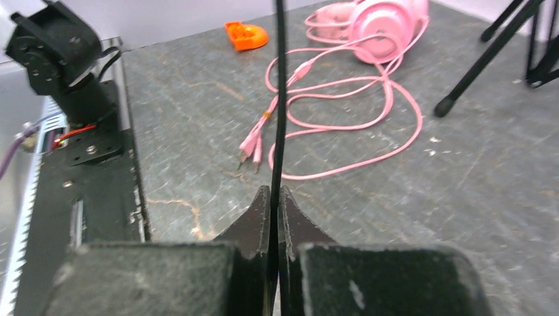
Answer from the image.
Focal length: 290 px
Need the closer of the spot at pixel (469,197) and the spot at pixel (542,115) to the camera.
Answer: The spot at pixel (469,197)
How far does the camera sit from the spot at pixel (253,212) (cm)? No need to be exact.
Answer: Approx. 10 cm
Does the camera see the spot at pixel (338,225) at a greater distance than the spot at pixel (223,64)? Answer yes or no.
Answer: No
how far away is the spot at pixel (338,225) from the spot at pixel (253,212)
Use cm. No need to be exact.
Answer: Approx. 20 cm
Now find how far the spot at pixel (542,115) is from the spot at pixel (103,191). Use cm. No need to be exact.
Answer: Approx. 57 cm
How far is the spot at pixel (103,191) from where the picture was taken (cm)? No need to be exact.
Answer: Approx. 33 cm
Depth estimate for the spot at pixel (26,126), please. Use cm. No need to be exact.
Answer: Approx. 43 cm
